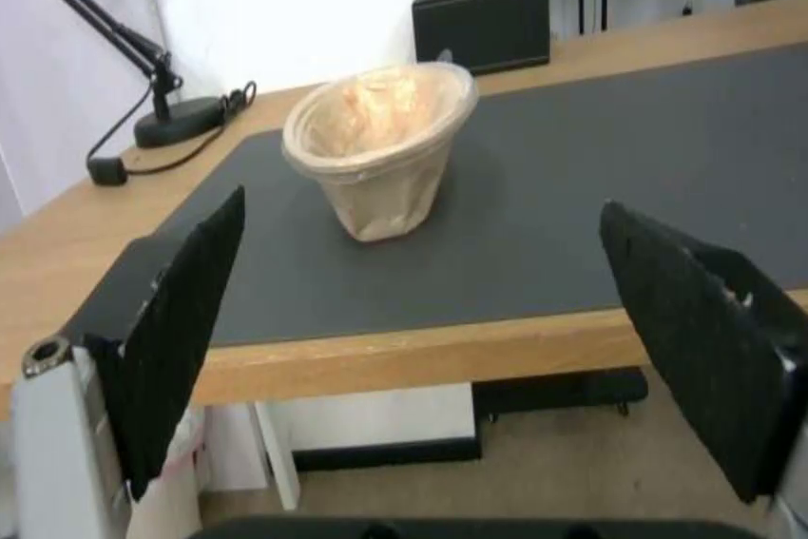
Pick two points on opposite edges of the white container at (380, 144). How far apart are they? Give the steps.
Physical size: about 13.9 cm
Edges: (325, 191), (467, 72)
Apparent size = sqrt((467 - 325)^2 + (191 - 72)^2) = 185 px
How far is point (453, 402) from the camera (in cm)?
117.4
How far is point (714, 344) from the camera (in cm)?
8.7
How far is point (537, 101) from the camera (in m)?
0.547
